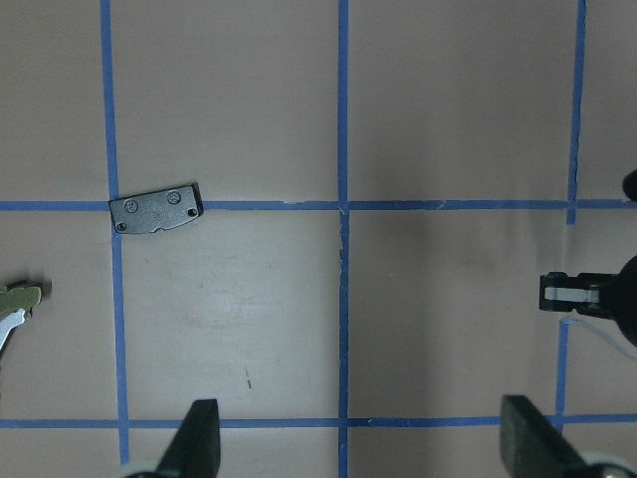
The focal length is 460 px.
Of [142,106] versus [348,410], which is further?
[348,410]

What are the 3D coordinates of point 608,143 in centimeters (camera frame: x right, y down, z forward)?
(30.2, -10.2, 48.4)

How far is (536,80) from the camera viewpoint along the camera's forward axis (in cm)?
47.6

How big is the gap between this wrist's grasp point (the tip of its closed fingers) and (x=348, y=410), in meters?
0.372

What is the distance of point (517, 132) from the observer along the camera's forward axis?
1.578ft

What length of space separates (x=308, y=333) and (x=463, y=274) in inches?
7.02

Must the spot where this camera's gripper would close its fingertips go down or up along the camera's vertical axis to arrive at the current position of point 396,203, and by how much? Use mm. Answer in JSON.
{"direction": "up", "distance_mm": 97}

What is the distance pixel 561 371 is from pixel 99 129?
558mm

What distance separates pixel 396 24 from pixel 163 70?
0.790 feet

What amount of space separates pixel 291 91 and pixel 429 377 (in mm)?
340

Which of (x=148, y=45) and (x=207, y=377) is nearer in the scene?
(x=148, y=45)

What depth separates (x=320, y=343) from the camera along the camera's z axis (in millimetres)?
500

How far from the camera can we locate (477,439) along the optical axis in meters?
0.514

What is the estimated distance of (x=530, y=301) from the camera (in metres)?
0.499

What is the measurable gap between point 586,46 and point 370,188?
0.265 meters

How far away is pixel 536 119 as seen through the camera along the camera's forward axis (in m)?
0.480

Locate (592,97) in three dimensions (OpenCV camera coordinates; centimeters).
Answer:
(28.2, -14.9, 47.8)

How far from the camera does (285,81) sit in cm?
47.2

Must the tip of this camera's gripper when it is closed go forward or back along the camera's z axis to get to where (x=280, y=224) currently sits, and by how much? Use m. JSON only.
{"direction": "forward", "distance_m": 0.327}

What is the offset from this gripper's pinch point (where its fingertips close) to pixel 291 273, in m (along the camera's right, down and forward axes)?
(-0.044, -0.023, 0.332)

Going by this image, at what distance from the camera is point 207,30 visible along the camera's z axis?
46.6cm

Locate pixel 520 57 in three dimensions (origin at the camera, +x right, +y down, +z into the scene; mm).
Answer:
(204, -189, 473)

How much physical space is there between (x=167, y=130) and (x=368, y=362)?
325 millimetres

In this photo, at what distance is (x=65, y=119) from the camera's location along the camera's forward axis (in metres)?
0.473
